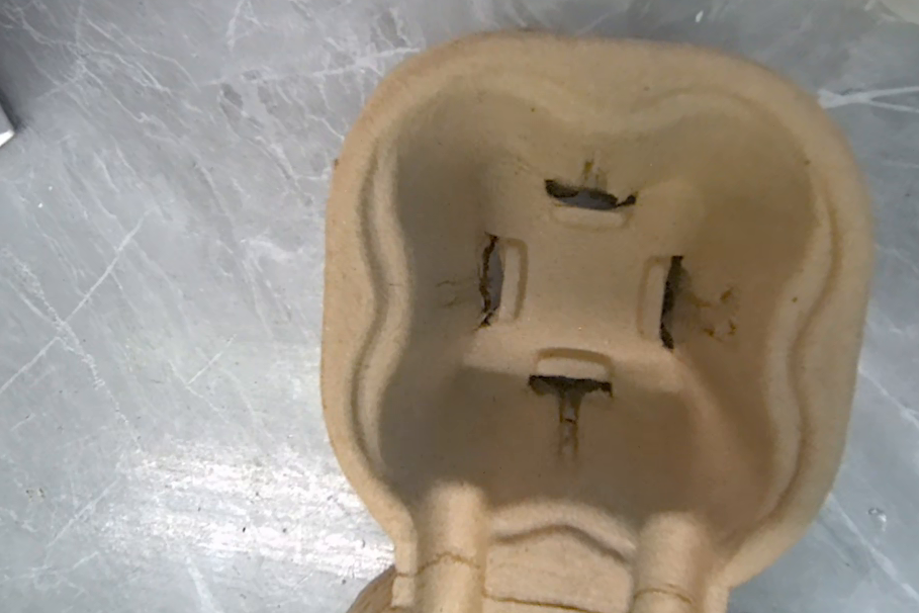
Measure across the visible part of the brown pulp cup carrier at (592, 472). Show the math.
Actual size ≈ 9.9 cm
Opposite edges: (337, 458), (829, 486)
Apparent size = sqrt((829 - 337)^2 + (486 - 458)^2) = 493 px
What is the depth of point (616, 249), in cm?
17.1
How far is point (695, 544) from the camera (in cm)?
14.5
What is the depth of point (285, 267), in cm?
20.5
